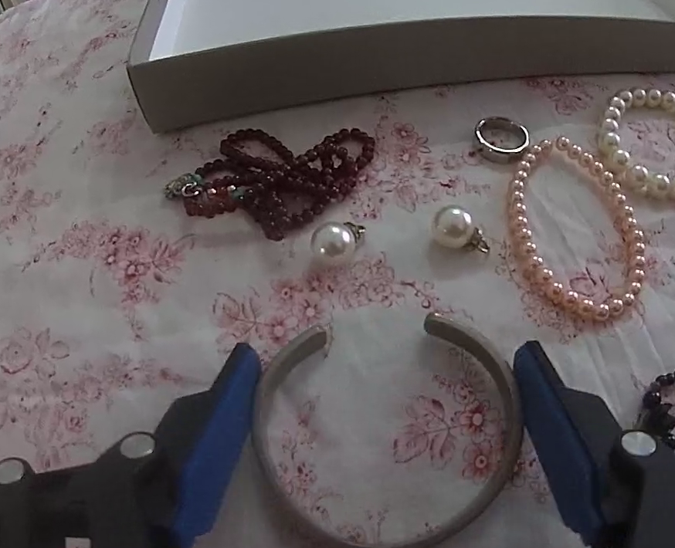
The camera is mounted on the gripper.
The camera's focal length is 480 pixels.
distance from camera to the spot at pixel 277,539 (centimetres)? Looks like 10.4 cm.
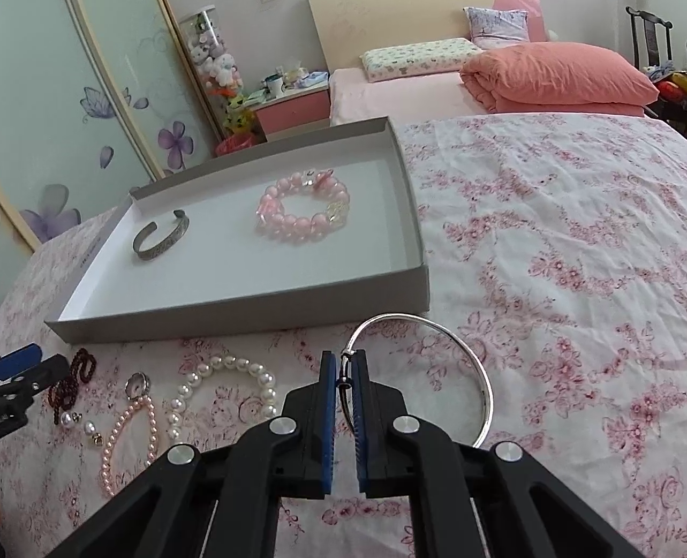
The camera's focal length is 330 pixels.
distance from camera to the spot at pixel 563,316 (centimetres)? Looks like 14.7 cm.
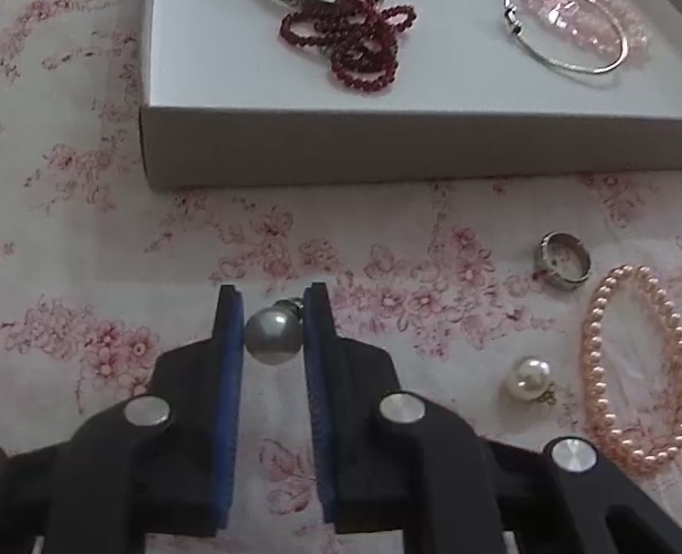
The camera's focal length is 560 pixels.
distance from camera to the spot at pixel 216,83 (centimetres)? Looks like 19.8 cm.
